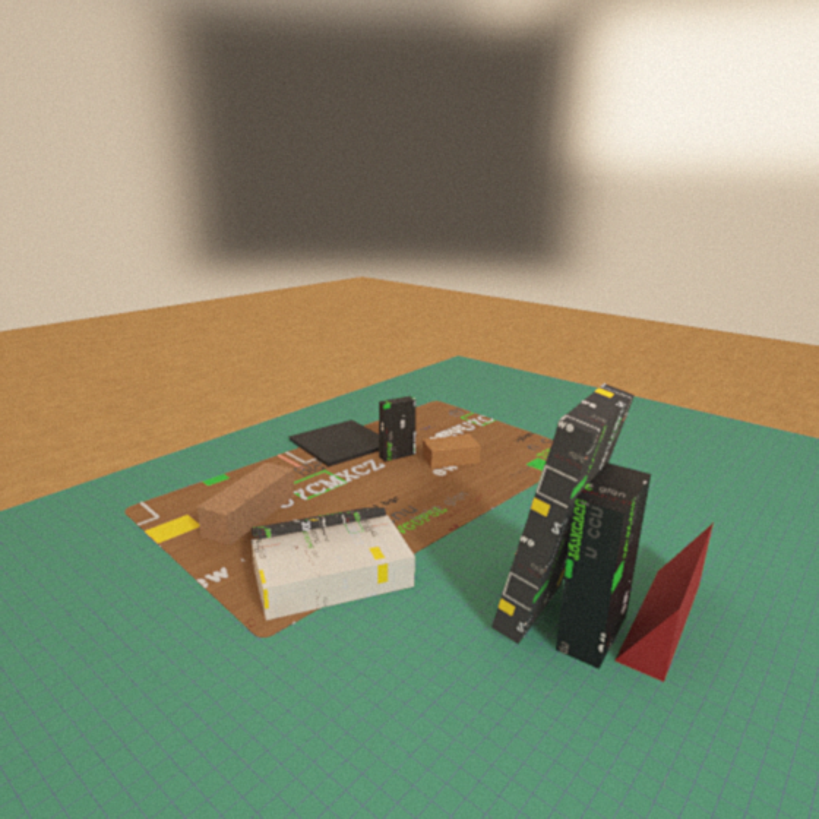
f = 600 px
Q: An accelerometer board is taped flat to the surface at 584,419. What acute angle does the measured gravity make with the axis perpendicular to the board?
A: 11°.
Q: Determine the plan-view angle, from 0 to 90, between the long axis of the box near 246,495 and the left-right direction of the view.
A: 66°.
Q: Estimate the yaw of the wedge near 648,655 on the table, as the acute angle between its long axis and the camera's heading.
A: 34°.
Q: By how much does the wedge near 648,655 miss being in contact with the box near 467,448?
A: 25.8cm.
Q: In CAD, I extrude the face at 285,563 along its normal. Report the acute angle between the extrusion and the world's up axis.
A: 0°.
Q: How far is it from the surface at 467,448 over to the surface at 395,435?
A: 9.0cm.
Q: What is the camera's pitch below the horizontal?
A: 21°.
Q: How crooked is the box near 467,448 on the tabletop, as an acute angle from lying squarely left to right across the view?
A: 17°.
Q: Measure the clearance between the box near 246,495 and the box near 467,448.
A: 17.0cm.
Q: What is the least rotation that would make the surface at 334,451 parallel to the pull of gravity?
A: 90°.
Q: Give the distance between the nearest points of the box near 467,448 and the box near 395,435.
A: 1.0cm.
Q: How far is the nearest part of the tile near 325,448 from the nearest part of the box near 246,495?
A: 7.8cm.
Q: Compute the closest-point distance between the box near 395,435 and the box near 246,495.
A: 13.1cm.
